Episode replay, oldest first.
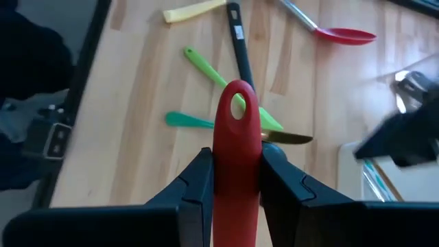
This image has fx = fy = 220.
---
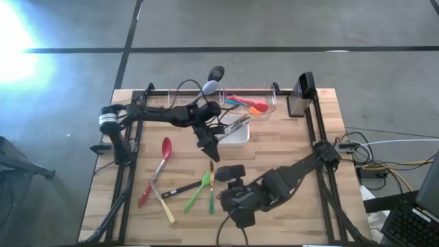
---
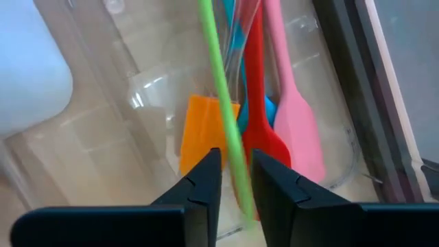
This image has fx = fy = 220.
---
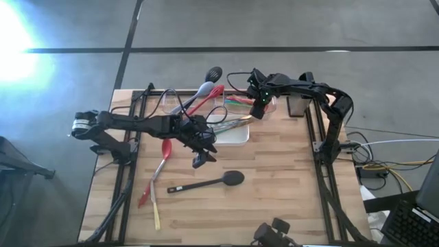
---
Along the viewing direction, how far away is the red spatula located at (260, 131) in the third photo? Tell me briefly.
14.1 cm, roughly.
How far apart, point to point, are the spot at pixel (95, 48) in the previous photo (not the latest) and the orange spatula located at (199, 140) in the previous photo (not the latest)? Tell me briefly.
Around 9.1 cm, point to point.
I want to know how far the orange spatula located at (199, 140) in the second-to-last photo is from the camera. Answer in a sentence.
The camera is 14.3 cm from the orange spatula located at (199, 140) in the second-to-last photo.
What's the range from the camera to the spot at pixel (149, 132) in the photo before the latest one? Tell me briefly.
Close to 15.5 cm.
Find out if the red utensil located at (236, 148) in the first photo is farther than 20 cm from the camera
no
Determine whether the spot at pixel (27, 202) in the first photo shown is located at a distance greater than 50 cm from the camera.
no
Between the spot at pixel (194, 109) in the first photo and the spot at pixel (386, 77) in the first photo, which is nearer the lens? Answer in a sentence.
The spot at pixel (194, 109) in the first photo is nearer the lens.
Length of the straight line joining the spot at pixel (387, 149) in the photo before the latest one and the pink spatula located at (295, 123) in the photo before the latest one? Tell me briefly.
roughly 7.1 cm
